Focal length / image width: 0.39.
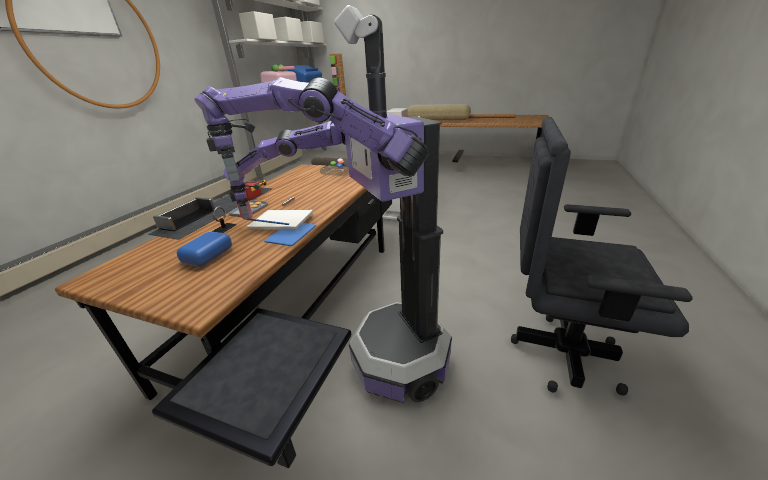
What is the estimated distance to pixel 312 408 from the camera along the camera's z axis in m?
1.548

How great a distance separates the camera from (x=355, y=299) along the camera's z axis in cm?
225.3

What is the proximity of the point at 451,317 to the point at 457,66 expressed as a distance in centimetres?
433.2

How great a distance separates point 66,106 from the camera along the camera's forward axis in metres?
2.806

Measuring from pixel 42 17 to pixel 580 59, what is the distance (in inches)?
228.45

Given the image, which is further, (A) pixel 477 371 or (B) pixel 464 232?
(B) pixel 464 232

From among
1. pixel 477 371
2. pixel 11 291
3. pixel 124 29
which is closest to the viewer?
pixel 477 371

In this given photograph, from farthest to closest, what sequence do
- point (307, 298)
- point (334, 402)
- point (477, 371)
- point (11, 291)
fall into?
point (11, 291), point (307, 298), point (477, 371), point (334, 402)

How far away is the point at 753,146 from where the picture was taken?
2.184m

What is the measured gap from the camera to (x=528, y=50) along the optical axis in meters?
4.503

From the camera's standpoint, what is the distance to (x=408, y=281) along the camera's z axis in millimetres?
1519

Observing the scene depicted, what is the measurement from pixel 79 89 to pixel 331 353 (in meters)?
3.604

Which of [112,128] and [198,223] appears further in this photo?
[112,128]

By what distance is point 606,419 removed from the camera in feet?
4.674

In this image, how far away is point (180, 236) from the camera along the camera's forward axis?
5.269ft

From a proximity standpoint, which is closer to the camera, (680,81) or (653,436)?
(653,436)

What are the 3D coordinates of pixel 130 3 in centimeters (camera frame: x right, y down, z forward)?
(-244.5, -228.1, 305.3)

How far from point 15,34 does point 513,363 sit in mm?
4179

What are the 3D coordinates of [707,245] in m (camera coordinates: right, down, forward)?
(2.577, 0.044, 2.521)

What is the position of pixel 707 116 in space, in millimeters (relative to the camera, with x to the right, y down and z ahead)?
(2794, -1067, 2733)

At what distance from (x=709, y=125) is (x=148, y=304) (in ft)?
13.501

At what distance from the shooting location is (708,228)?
253.5 centimetres

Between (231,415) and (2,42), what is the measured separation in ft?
11.574
